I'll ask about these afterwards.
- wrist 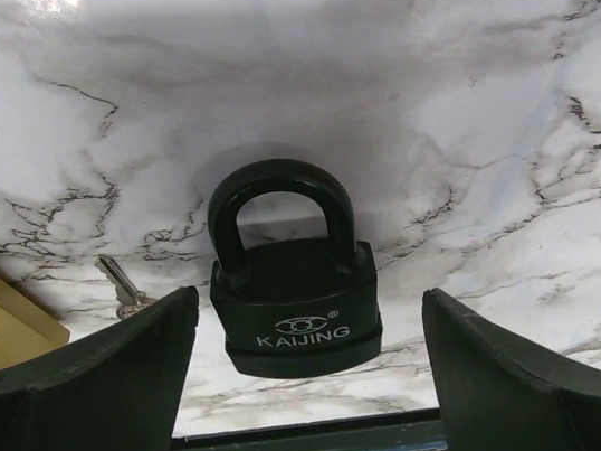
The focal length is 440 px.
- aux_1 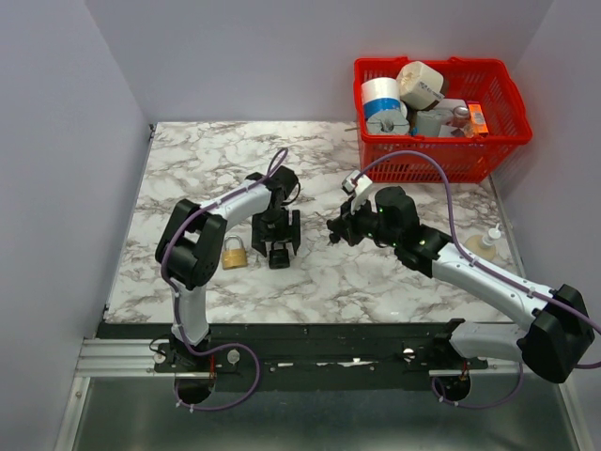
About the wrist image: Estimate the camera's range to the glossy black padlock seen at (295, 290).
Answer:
13.4cm from the camera.
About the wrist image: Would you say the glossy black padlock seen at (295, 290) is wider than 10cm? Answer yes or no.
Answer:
no
